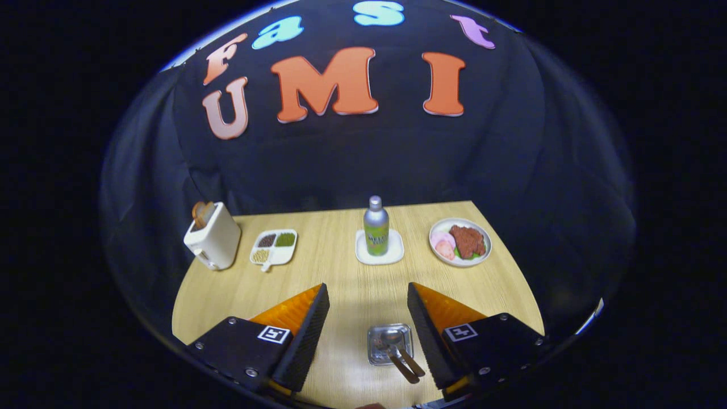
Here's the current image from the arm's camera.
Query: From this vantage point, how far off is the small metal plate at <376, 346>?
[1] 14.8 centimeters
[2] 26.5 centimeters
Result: 2
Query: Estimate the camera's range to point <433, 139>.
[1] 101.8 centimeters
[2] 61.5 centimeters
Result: 2
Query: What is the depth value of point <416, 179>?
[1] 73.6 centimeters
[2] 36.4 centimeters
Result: 1
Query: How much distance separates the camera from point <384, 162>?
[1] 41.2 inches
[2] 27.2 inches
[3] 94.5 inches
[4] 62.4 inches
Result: 2
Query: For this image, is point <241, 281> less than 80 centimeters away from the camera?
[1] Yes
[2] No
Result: 1
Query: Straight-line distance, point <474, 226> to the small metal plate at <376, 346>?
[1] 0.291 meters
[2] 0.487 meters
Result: 2
